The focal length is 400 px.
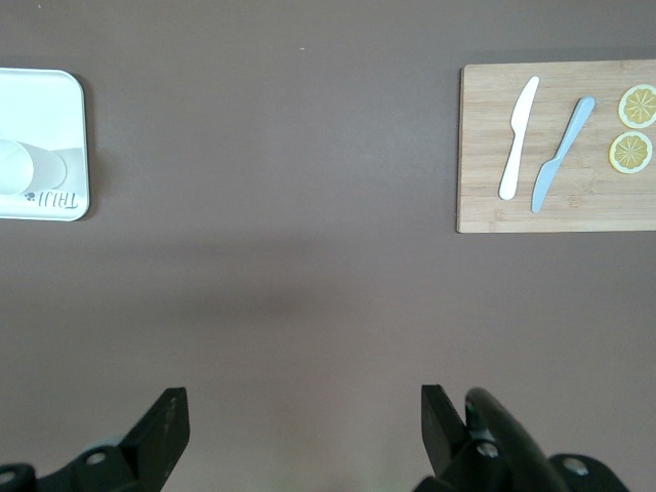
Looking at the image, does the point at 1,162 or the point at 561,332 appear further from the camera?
the point at 561,332

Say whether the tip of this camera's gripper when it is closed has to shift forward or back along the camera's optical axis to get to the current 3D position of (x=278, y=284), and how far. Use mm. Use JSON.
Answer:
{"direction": "forward", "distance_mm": 460}

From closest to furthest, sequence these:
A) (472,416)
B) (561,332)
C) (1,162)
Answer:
(472,416), (1,162), (561,332)

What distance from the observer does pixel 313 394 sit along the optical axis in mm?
651

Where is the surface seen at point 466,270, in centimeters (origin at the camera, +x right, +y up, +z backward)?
(21.1, -3.5, -61.3)

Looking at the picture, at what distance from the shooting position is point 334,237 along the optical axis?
610 mm

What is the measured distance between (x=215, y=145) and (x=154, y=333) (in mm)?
319

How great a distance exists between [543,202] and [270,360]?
48.5 cm

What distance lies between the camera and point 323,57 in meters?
0.570

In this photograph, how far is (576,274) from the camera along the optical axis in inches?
23.95

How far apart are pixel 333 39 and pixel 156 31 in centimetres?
25.8

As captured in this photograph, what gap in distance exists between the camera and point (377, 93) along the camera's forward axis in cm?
57.6

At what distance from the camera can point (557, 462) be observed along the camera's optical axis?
0.317 ft

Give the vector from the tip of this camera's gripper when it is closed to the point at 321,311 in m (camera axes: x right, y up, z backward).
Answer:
(-0.003, -0.041, -0.465)

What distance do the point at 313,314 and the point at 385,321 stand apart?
0.116 metres

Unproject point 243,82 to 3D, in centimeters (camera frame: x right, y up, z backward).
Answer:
(-12.7, 24.2, -57.8)

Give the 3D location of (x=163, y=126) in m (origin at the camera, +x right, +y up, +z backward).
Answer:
(-0.250, 0.181, -0.590)

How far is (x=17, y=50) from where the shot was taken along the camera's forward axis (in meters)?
0.579

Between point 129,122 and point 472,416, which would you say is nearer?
point 472,416

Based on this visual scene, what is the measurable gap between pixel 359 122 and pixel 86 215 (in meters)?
0.444

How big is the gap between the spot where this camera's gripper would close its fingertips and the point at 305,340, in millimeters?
482

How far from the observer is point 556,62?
1.844ft

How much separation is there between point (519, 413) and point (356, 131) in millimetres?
523

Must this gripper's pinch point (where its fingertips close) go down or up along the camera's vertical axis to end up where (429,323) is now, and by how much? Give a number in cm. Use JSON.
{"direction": "down", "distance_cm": 6.0}

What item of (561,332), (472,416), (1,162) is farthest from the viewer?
(561,332)

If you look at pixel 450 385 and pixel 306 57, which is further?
pixel 450 385

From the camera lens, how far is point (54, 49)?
57.7cm
